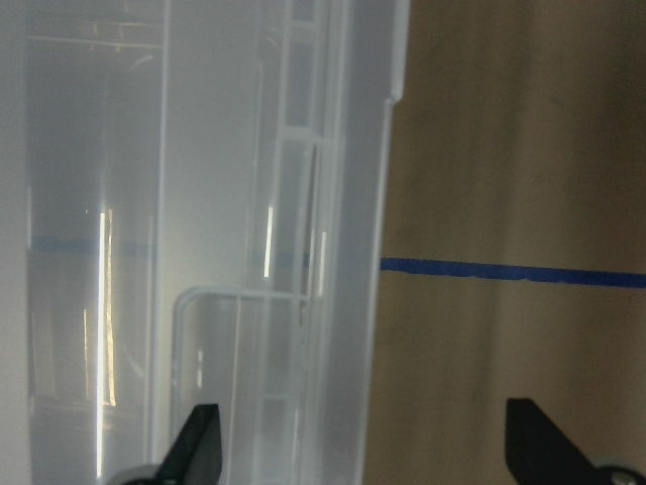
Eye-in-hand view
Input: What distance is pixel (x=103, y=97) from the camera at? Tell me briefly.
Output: It's 29.0 centimeters away.
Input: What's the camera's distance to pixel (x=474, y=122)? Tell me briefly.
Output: 30.5 centimeters from the camera.
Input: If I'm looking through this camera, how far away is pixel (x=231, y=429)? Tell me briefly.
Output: Roughly 32.0 centimeters.
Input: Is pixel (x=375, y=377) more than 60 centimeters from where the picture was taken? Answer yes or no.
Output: no
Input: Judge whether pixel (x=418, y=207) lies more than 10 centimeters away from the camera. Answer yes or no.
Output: yes
